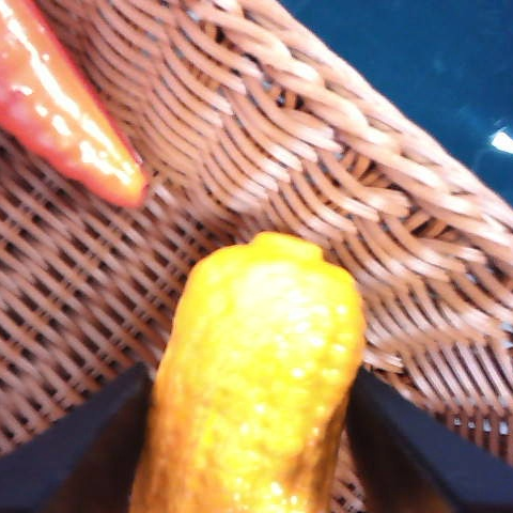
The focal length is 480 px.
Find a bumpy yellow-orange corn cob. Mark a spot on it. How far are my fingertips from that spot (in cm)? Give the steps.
Where the fingertips would meet: pixel (249, 373), depth ~ 12.3 cm
Bumpy yellow-orange corn cob: pixel (253, 374), depth ~ 9.6 cm
Ahead = object depth - fingertip depth = 9.6 - 12.3 = -2.7 cm
Right of the fingertips ~ 0.1 cm
Down from the fingertips ~ -0.6 cm
Total distance = sqrt(ahead**2 + right**2 + down**2) = sqrt((-2.7)**2 + 0.1**2 + (-0.6)**2) = 2.8 cm
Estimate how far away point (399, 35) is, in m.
0.169
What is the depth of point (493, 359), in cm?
12.5
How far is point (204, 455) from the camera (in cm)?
9.6
